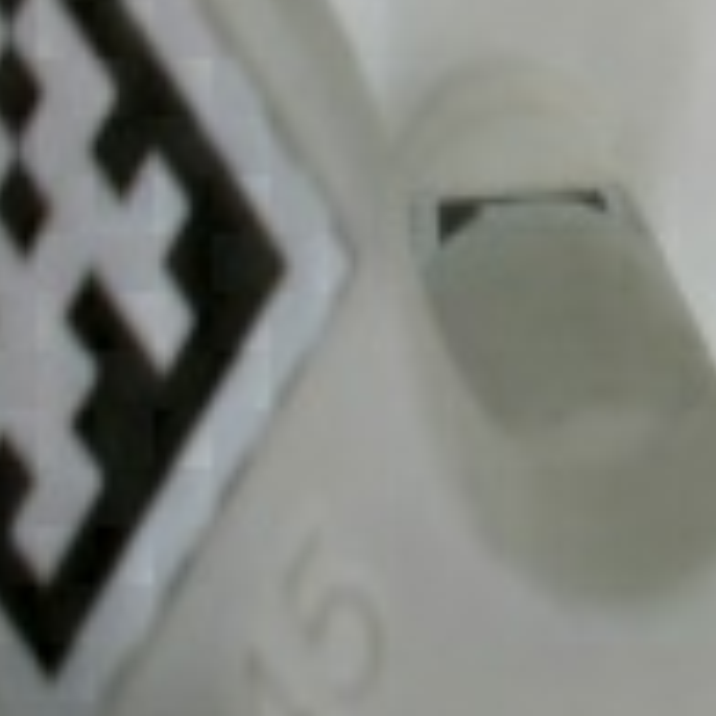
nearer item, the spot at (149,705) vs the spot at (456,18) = the spot at (149,705)
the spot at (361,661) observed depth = 5.7 centimetres
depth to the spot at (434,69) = 14.0 centimetres
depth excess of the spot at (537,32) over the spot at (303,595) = 8.2 centimetres
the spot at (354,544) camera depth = 5.5 centimetres
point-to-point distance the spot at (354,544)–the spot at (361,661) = 0.4 centimetres
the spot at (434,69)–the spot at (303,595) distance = 8.8 centimetres
